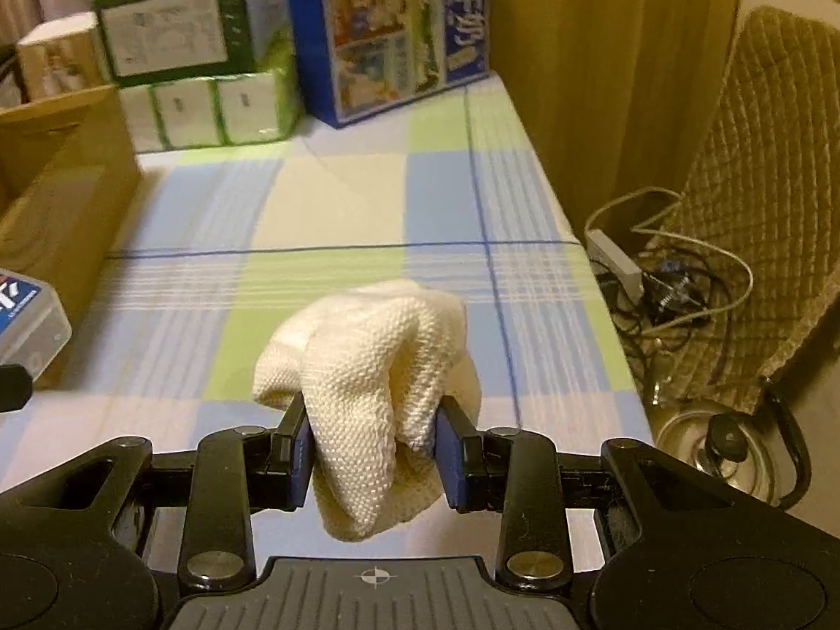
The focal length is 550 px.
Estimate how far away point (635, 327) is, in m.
0.820
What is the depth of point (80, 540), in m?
0.056
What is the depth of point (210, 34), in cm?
57.9
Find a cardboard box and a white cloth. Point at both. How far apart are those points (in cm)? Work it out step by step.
Cardboard box: at (390, 23), depth ≈ 64.2 cm
White cloth: at (374, 359), depth ≈ 12.0 cm
Difference across the image ≈ 33.8 cm
Depth difference = 64.2 - 12.0 = 52.2 cm
Straight-line distance = √(difference across the image² + depth difference²) = √(33.8² + 52.2²) = 62.2 cm
